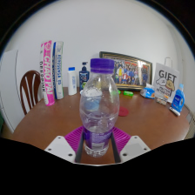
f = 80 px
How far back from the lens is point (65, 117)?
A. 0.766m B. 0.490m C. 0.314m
C. 0.314m

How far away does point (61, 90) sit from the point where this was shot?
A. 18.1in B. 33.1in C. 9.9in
A. 18.1in

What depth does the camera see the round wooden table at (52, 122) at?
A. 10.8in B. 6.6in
A. 10.8in

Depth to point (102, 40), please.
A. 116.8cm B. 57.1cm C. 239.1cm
B. 57.1cm

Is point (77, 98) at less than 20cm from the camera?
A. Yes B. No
B. No

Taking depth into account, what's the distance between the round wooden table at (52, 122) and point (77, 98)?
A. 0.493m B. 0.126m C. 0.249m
C. 0.249m

